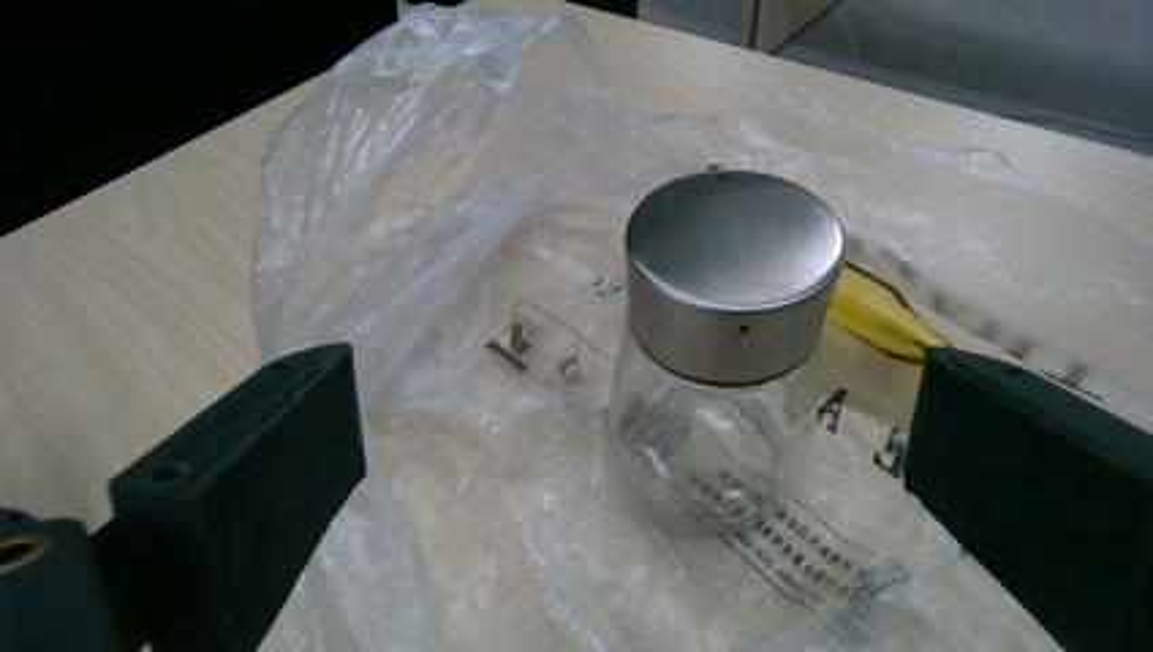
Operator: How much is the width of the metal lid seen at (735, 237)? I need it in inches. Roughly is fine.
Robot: 2
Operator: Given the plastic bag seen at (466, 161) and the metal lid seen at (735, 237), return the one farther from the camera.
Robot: plastic bag
